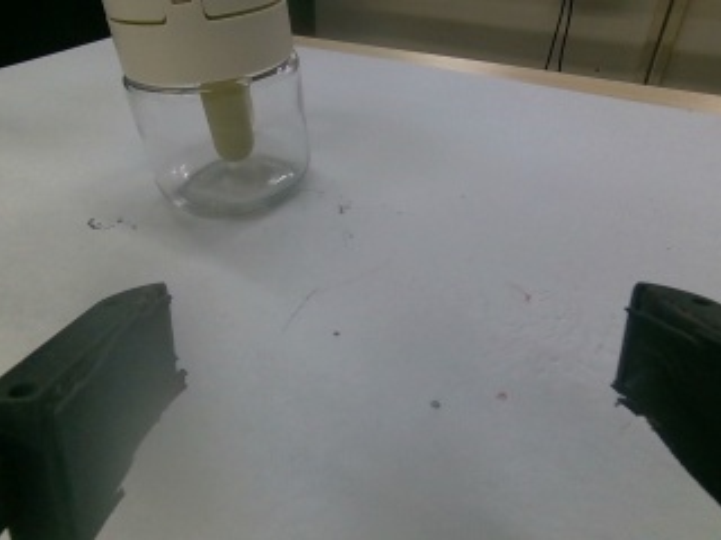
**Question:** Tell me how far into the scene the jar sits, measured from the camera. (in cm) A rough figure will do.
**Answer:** 23

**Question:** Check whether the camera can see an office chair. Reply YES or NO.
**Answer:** NO.

